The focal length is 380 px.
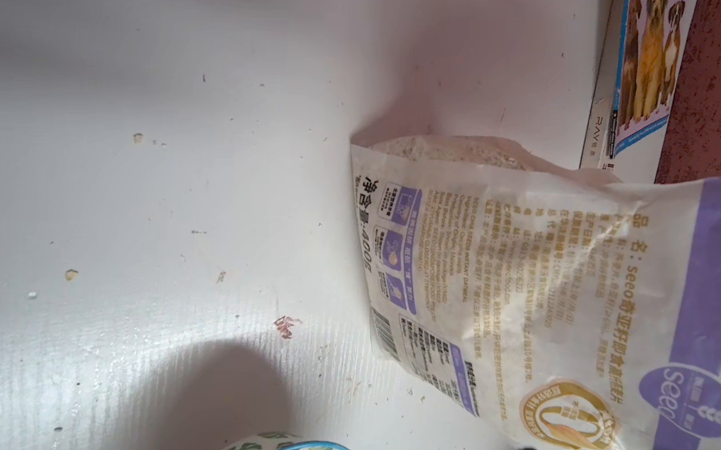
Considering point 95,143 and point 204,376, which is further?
point 204,376

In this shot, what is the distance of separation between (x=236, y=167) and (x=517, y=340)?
0.157 meters

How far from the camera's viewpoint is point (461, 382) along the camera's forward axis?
0.195m

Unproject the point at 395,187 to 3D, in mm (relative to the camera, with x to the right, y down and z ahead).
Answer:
(19, -18, 201)

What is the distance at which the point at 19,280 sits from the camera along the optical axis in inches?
6.56

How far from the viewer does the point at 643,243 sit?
12.5 cm

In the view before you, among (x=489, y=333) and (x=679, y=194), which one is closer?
(x=679, y=194)

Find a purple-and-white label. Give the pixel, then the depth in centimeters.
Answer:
[549,295], 14.9 centimeters

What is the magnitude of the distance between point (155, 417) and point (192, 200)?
4.15 inches

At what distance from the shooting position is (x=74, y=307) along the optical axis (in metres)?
0.178

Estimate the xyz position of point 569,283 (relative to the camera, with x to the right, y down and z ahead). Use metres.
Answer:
(0.084, 0.022, 0.143)

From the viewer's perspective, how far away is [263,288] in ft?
0.731

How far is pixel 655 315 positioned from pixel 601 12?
35.8 cm

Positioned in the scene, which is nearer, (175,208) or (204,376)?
(175,208)

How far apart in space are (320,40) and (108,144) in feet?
0.362

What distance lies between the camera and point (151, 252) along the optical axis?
0.190 m

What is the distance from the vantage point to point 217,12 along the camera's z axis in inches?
7.35

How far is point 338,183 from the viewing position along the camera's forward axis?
237 millimetres
